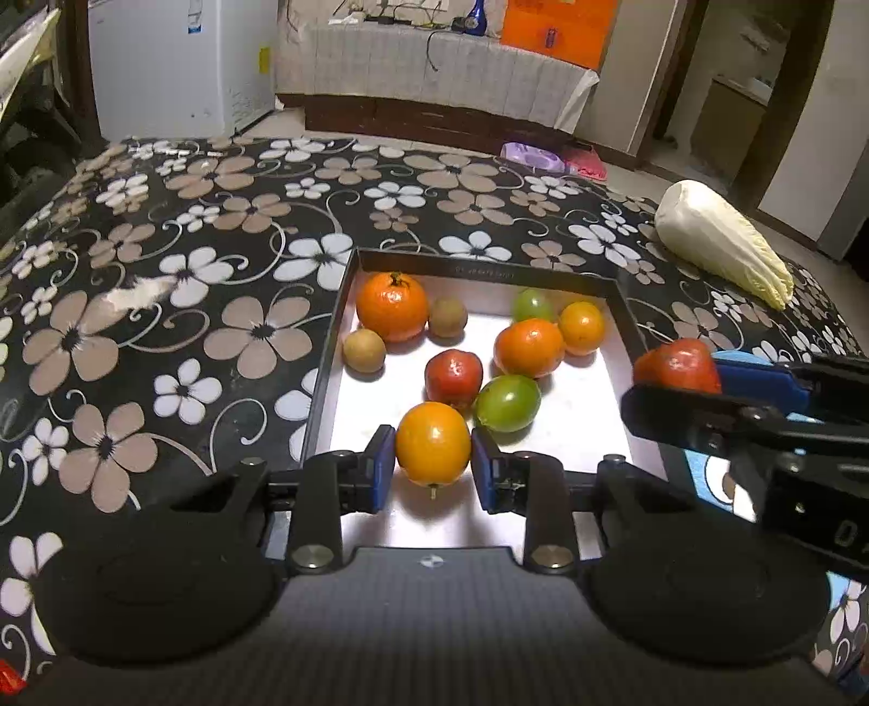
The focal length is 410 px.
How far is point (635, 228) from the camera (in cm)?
41.6
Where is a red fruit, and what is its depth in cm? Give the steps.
Position in the image: (454, 373)
Opposite edges: (424, 371), (481, 384)
Span in pixels = sqrt((481 - 424)^2 + (384 - 371)^2) = 58 px
Actual span ≈ 2.9 cm
Depth = focal length * actual span / span in pixels = 410 * 2.9 / 58 = 20.5 cm
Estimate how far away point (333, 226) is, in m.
0.33
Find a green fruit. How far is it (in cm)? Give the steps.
Position in the image: (508, 403)
Opposite edges: (507, 375), (507, 432)
Span in pixels = 432 - 375 = 57 px
Actual span ≈ 2.9 cm
Depth = focal length * actual span / span in pixels = 410 * 2.9 / 57 = 20.9 cm
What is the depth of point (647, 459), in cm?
19.6
